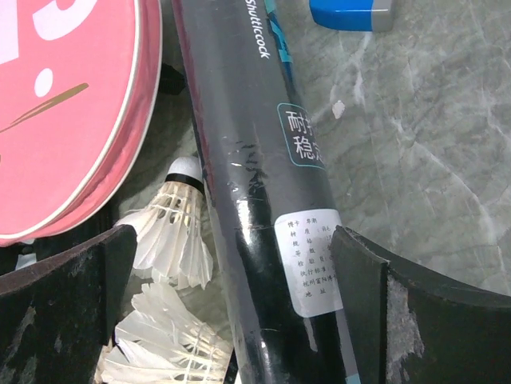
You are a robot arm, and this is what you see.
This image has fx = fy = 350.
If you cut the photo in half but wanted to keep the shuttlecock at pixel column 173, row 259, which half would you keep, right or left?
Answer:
left
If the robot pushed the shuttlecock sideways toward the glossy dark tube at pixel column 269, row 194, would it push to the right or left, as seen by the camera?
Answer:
right
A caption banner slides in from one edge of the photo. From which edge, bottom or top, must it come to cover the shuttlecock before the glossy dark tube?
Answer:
bottom
